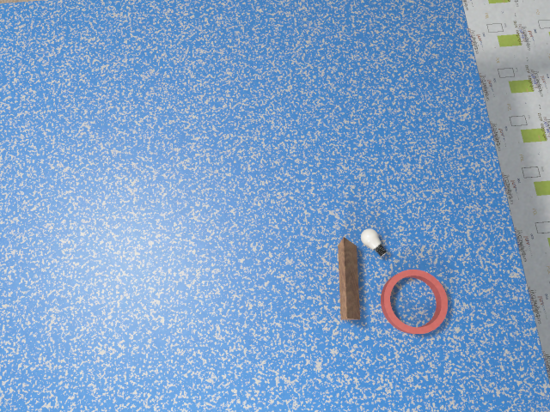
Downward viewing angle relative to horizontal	74 deg
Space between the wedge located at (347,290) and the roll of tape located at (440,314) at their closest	3.3 centimeters
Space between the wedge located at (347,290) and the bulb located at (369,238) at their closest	1.1 centimeters
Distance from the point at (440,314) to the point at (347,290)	14.9 centimeters
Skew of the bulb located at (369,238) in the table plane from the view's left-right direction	52 deg
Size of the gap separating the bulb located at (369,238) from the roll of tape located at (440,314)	3.4 centimeters
